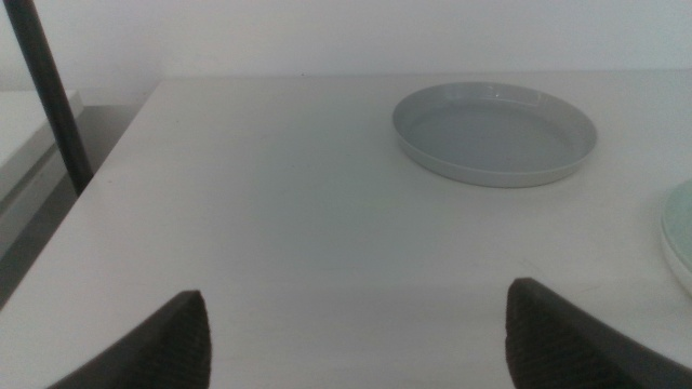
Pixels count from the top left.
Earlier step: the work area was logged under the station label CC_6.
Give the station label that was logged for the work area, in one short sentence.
The work area was logged under the station label CC_6.
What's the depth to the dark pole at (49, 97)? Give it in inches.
The dark pole at (49, 97) sits about 15.7 inches away.
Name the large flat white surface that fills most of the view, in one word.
Table
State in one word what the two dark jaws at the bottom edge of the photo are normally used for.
Gripping
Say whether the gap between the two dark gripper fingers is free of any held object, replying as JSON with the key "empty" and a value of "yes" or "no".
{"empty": "yes"}
